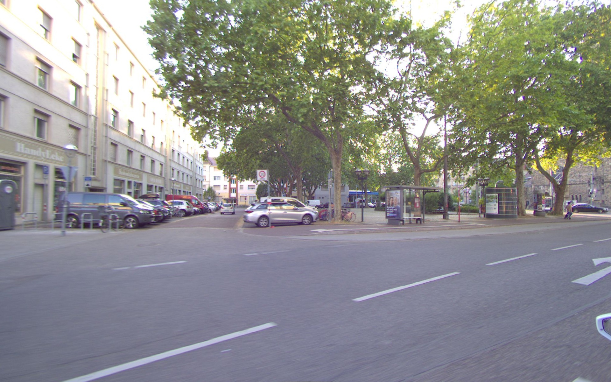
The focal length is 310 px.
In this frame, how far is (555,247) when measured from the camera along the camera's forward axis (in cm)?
885

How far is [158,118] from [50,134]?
24332 millimetres

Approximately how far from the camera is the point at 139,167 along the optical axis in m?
35.9

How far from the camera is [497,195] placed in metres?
27.8

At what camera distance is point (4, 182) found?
14.8 metres

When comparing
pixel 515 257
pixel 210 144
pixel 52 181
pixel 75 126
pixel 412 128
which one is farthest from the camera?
pixel 210 144

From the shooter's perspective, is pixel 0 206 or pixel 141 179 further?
pixel 141 179

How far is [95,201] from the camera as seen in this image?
1736 centimetres

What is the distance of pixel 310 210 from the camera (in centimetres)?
1921

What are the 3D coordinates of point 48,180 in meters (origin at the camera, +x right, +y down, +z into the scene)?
(-16.46, -0.81, 19.92)

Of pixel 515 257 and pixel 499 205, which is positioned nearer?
pixel 515 257

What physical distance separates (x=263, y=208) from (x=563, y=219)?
2383 cm

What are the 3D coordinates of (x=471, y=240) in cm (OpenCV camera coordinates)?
(584, 161, 1116)

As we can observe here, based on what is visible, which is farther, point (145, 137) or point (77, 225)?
point (145, 137)

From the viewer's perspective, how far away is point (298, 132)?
79.5 feet

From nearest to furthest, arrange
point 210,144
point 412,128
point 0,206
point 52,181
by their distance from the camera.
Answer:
point 0,206 → point 52,181 → point 412,128 → point 210,144

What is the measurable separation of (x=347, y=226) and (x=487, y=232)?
6.67m

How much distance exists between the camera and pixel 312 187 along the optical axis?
7956 cm

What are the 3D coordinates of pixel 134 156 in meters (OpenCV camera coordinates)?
(-19.06, -3.93, 34.51)

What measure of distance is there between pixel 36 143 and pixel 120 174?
1231 cm

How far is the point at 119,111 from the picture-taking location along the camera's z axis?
30.6 meters

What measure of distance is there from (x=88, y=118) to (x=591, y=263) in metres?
30.5

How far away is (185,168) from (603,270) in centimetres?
6236
